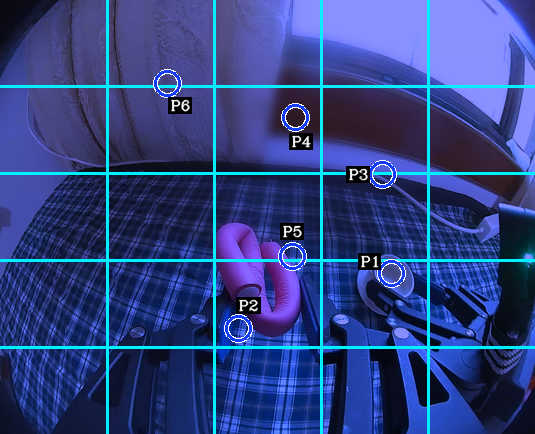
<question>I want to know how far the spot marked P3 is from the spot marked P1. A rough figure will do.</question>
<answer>0.22 m</answer>
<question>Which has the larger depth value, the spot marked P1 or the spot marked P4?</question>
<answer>the spot marked P4</answer>
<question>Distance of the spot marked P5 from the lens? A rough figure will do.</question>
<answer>0.21 m</answer>
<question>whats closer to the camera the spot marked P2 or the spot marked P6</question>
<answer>the spot marked P2</answer>
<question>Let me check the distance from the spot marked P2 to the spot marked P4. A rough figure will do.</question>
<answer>0.28 m</answer>
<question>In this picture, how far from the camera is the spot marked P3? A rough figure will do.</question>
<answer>0.32 m</answer>
